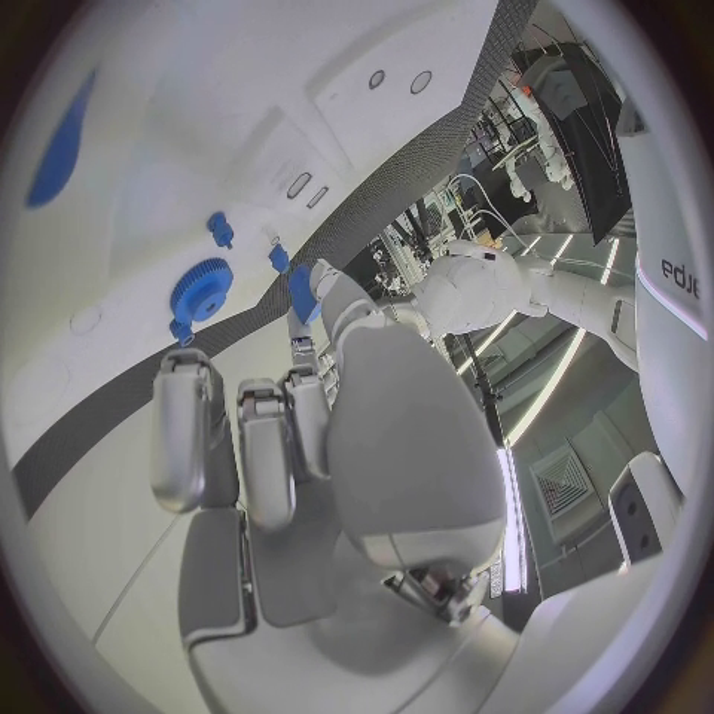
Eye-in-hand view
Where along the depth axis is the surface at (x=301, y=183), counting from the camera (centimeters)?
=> Approximately 13.9 cm.
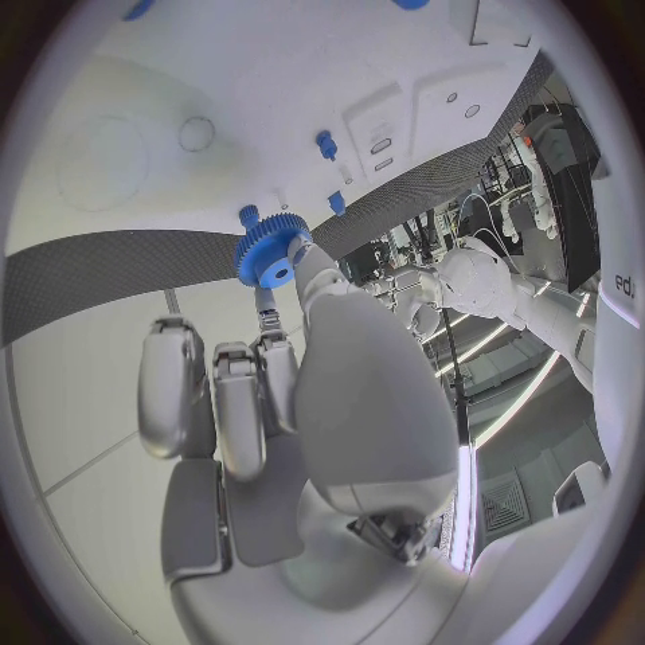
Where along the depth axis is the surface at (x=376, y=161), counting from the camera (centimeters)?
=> Approximately 18.1 cm.
